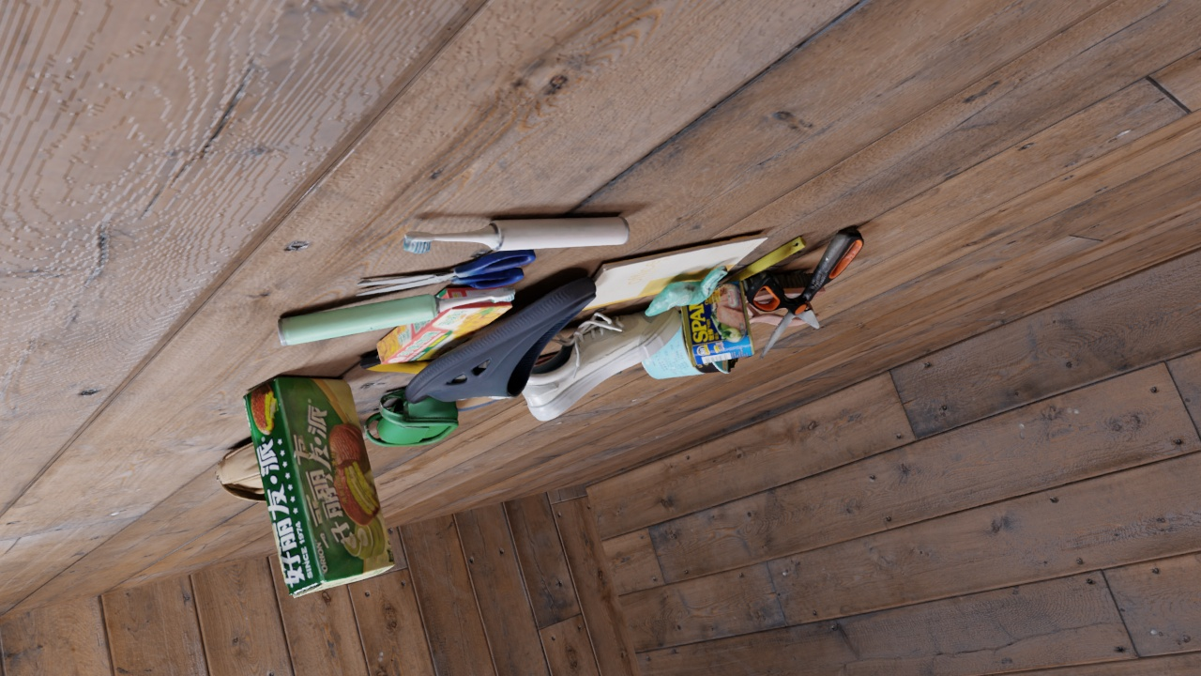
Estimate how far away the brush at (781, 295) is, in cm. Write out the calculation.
Edges: (746, 297), (813, 297)
True span across the view ≈ 9.5 cm
Span in the image = 813 - 746 = 67 px
Focal length ≈ 860 px
Depth = focal length * true span / span in the image = 860 * 9.5 / 67 = 121.9 cm
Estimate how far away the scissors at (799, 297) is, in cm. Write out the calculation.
Edges: (748, 302), (863, 242)
True span across the view ≈ 17.3 cm
Span in the image = sqrt((863 - 748)^2 + (302 - 242)^2) = 130 px
Depth = focal length * true span / span in the image = 860 * 17.3 / 130 = 114.4 cm
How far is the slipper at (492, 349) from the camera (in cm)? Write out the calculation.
Edges: (405, 398), (596, 288)
True span across the view ≈ 24.9 cm
Span in the image = sqrt((596 - 405)^2 + (398 - 288)^2) = 220 px
Depth = focal length * true span / span in the image = 860 * 24.9 / 220 = 97.3 cm
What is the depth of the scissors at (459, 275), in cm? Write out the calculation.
Edges: (358, 281), (532, 262)
True span across the view ≈ 16.6 cm
Span in the image = sqrt((532 - 358)^2 + (281 - 262)^2) = 175 px
Depth = focal length * true span / span in the image = 860 * 16.6 / 175 = 81.6 cm
